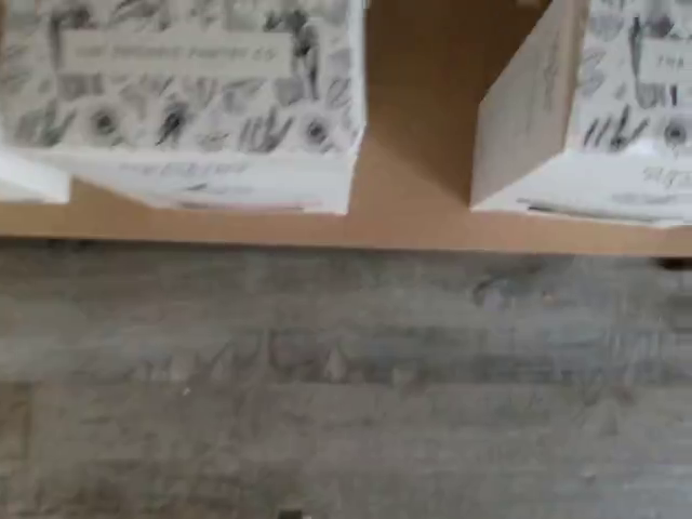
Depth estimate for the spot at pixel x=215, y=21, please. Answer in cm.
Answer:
roughly 21.6 centimetres
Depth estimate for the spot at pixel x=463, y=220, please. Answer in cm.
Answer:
roughly 40.5 centimetres
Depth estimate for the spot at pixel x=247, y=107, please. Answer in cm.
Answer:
roughly 21.8 centimetres
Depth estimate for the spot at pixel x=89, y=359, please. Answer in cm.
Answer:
roughly 46.5 centimetres
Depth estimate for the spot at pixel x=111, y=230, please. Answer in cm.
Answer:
roughly 40.1 centimetres
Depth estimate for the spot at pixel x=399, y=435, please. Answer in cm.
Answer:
roughly 46.8 centimetres
